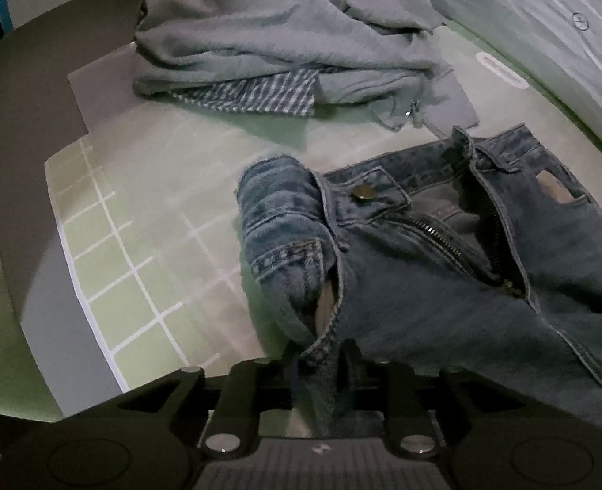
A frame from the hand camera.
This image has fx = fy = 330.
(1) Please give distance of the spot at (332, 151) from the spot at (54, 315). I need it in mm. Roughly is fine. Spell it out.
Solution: Two hundred forty millimetres.
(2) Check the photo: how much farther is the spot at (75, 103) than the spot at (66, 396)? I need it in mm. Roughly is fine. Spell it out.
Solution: One hundred thirty-three millimetres.
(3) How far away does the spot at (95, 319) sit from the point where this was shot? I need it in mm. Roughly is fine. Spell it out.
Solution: One hundred sixty-nine millimetres.
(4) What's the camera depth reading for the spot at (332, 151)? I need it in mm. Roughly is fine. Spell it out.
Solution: Two hundred fifty-eight millimetres.
